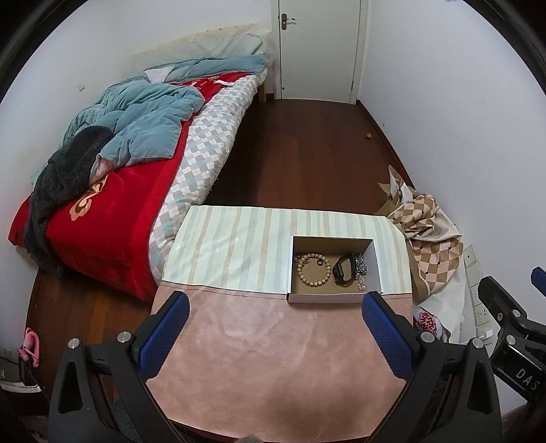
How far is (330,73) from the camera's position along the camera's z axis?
1695 millimetres

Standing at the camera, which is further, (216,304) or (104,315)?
(104,315)

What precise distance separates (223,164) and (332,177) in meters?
0.771

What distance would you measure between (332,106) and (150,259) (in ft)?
7.322

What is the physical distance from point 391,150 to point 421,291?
1.176 m

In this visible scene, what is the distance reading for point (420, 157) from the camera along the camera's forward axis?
99.2 cm

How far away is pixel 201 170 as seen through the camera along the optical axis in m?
0.637

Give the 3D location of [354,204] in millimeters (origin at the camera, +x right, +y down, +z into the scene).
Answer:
(458, -153, 1135)

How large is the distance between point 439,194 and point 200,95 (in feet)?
4.330

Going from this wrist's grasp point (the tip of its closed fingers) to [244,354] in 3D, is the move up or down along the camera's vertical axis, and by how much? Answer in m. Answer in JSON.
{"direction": "down", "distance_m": 0.202}

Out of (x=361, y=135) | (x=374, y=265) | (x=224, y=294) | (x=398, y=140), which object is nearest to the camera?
(x=374, y=265)

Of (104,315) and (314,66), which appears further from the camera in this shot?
(314,66)

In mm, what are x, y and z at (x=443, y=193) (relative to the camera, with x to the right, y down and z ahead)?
(870, -197, 807)

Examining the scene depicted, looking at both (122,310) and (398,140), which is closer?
(122,310)

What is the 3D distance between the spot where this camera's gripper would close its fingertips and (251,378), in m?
0.312

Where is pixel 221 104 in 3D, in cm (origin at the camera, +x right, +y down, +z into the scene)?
(-27.1, -65.2, 90.6)

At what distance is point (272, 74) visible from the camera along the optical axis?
176.1 centimetres

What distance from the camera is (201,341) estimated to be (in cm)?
36.1

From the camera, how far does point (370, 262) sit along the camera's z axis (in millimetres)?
412

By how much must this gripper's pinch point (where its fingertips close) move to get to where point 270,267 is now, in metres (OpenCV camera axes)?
(-0.009, 0.044, 0.323)

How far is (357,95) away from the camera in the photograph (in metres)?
1.867

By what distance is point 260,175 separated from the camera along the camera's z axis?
127.2cm

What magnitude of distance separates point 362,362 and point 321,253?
0.841ft

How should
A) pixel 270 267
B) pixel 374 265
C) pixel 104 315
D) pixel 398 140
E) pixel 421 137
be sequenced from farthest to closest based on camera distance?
pixel 398 140
pixel 421 137
pixel 104 315
pixel 270 267
pixel 374 265

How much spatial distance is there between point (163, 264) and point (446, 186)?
123.0 centimetres

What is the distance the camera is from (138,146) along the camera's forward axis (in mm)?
592

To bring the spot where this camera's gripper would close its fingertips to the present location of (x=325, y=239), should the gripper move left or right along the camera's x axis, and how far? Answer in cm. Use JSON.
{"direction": "right", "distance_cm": 10.2}
